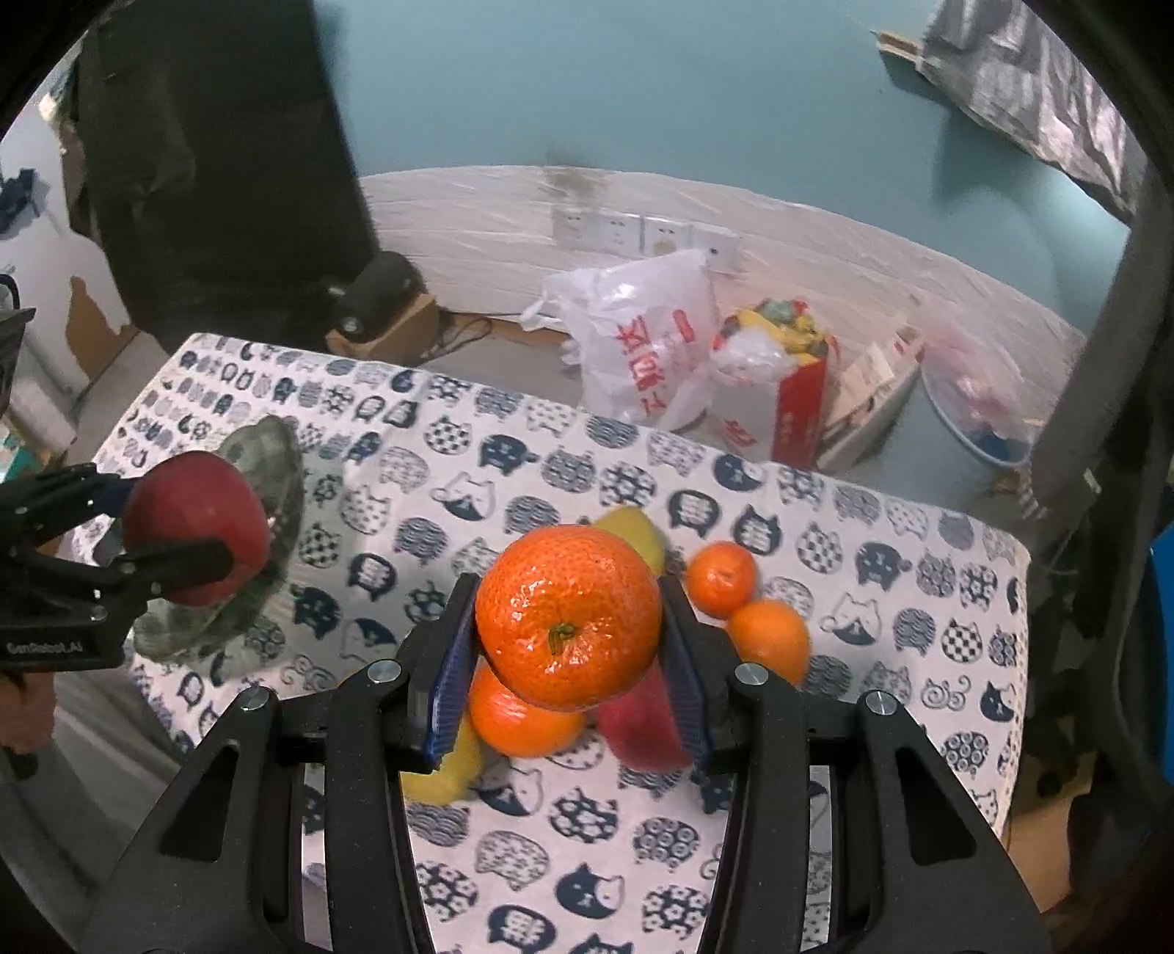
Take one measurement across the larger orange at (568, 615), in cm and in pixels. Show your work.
Actual size ≈ 4.3 cm
Endpoints: (486, 654), (652, 576)
Apparent size = √((652 - 486)² + (654 - 576)²) = 183 px
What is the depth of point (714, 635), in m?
0.088
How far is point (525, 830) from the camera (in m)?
0.210
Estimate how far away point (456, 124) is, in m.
0.647
